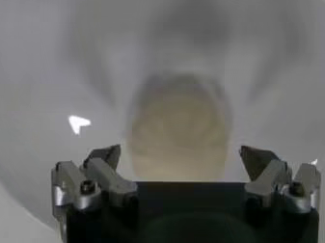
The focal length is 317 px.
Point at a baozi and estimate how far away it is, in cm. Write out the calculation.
Location: (178, 130)
Opposite edges: (131, 127), (229, 127)
Size in the image = 229 − 131 = 98 px
True size ≈ 8.5 cm
Depth = focal length × true size / size in the image = 317 × 8.5 / 98 = 27.5 cm
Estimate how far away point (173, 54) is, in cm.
26.7
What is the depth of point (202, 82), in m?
0.271
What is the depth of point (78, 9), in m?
0.254
